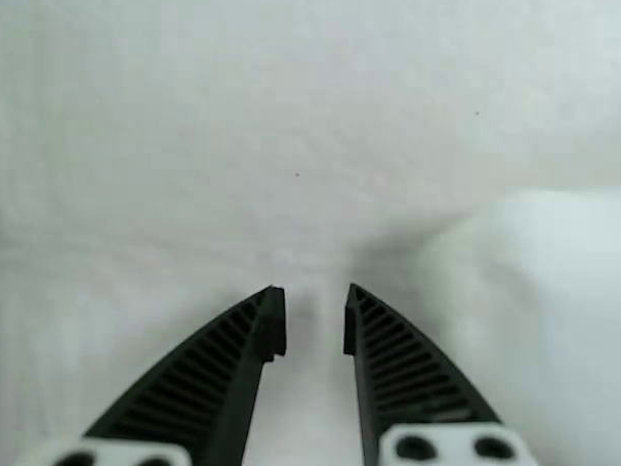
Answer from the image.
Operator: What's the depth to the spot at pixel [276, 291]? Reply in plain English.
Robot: The depth of the spot at pixel [276, 291] is 12.7 cm.
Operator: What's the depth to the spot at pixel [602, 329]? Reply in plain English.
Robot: The depth of the spot at pixel [602, 329] is 14.9 cm.
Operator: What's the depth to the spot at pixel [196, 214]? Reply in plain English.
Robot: The depth of the spot at pixel [196, 214] is 13.9 cm.
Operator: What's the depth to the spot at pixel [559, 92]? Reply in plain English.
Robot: The depth of the spot at pixel [559, 92] is 13.5 cm.
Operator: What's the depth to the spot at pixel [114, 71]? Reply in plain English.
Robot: The depth of the spot at pixel [114, 71] is 13.1 cm.
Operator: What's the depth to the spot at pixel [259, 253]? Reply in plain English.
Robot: The depth of the spot at pixel [259, 253] is 14.1 cm.
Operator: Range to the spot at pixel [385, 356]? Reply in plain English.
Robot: The z-distance from the camera to the spot at pixel [385, 356] is 9.9 cm.
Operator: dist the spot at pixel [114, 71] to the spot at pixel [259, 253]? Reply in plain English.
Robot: The straight-line distance between the spot at pixel [114, 71] and the spot at pixel [259, 253] is 6.6 cm.
